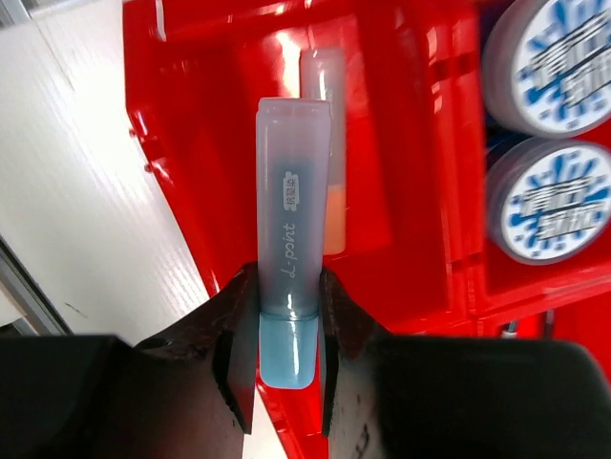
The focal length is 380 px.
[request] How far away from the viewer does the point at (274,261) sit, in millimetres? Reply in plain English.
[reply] Relative to the camera, the point at (274,261) sits at a depth of 128 mm.
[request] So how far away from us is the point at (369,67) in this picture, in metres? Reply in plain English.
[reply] The point at (369,67) appears at a camera distance of 0.203 m.
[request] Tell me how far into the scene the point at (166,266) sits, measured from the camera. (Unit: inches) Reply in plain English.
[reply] The distance from the camera to the point at (166,266) is 9.6 in.
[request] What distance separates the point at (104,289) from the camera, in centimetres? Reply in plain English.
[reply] From where the picture was taken, the point at (104,289) is about 24.4 cm away.
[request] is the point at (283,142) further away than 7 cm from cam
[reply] yes
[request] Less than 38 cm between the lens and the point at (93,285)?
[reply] yes
